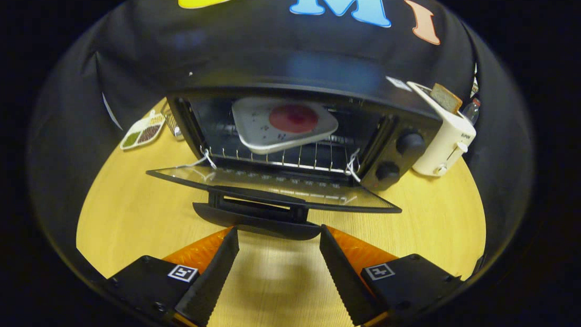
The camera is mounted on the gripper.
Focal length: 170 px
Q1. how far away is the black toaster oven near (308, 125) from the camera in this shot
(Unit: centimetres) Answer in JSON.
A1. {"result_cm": 26}

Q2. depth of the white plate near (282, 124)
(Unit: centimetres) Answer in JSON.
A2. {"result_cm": 26}

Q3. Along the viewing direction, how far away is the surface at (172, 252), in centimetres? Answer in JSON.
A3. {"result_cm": 16}

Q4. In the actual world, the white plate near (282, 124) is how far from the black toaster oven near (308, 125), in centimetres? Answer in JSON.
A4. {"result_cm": 4}

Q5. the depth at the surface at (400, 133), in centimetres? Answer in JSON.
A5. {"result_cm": 15}

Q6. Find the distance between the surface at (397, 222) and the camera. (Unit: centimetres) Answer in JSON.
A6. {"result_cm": 21}

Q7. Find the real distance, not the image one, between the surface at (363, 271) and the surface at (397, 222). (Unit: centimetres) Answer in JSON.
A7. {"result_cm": 19}

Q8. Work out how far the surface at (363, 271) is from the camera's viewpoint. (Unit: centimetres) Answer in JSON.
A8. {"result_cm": 7}

